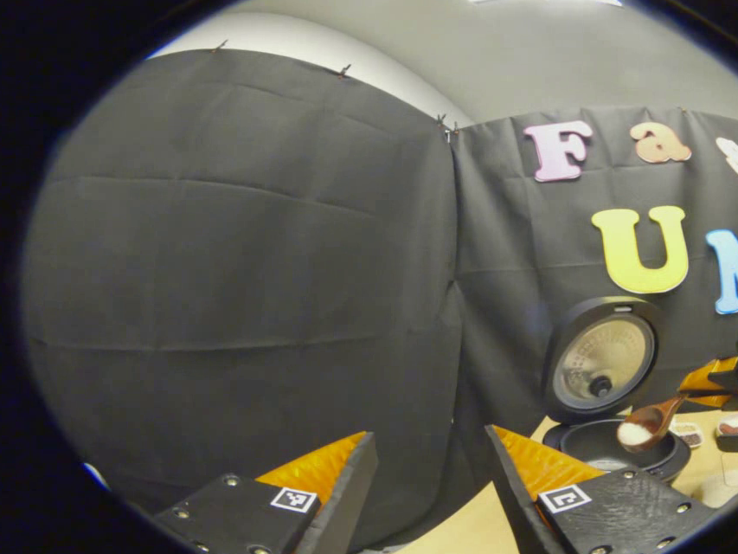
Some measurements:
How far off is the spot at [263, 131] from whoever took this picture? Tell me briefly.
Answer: From the lens, the spot at [263, 131] is about 26.6 in away.
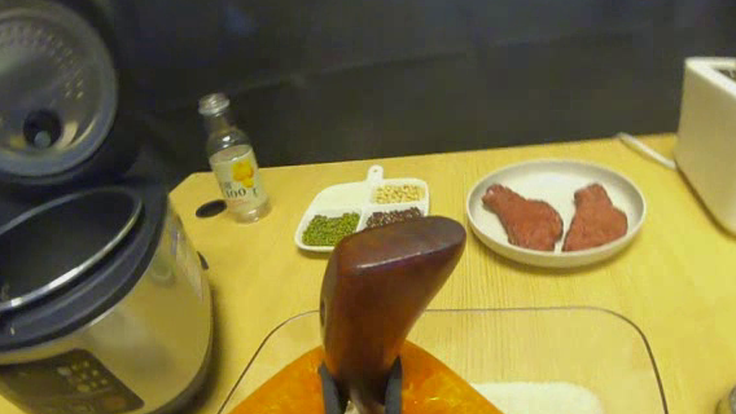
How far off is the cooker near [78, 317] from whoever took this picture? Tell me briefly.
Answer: From the lens, the cooker near [78, 317] is about 7.5 in away.
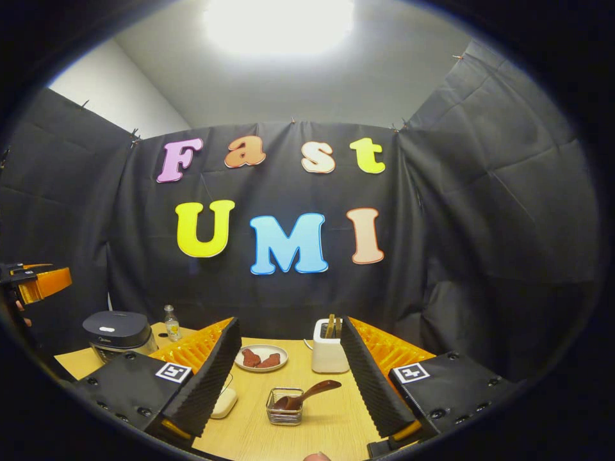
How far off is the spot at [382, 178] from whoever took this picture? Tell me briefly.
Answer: From the lens, the spot at [382, 178] is about 41.3 in away.
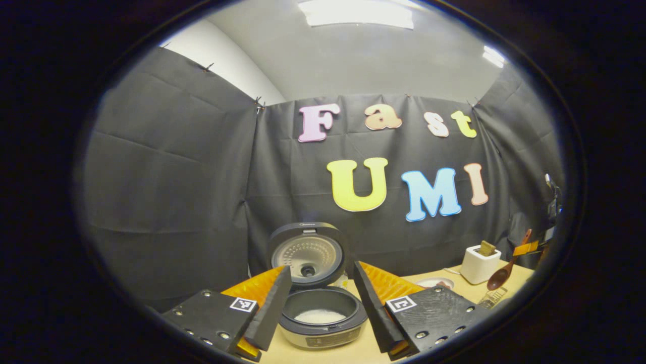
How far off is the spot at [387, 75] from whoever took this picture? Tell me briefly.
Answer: From the lens, the spot at [387, 75] is about 74.7 in away.
